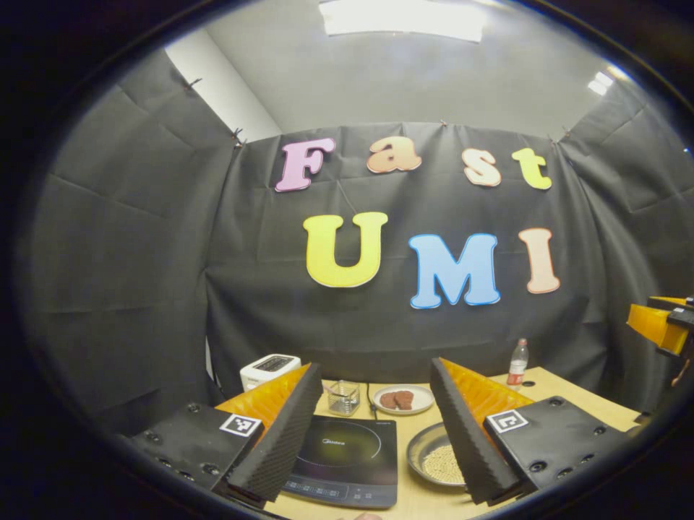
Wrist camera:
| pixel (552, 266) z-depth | 75 centimetres |
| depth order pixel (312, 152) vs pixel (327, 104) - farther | Pixel (327, 104) |
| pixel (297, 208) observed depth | 105 centimetres |
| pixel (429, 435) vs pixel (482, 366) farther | Pixel (482, 366) |
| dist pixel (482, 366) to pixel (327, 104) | 313 centimetres |
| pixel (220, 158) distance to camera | 110 centimetres |
